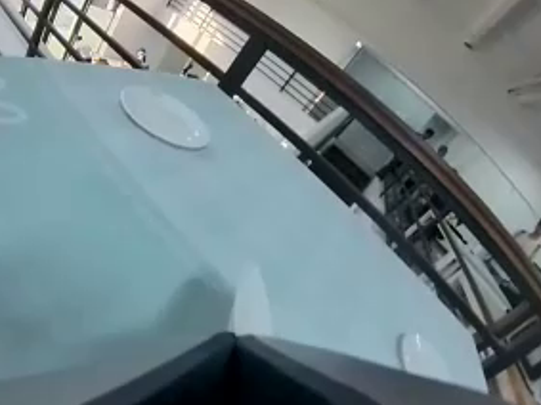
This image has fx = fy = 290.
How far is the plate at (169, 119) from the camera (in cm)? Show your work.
Physical span ~ 16.0 cm
Opposite edges: (121, 91), (206, 144)
Span in pixels = sqrt((206 - 121)**2 + (144 - 91)**2) = 100 px
Depth = focal length * physical span / span in pixels = 290 * 16.0 / 100 = 46.4 cm
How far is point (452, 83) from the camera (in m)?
4.728
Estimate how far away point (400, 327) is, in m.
0.410
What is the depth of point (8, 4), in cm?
171.8
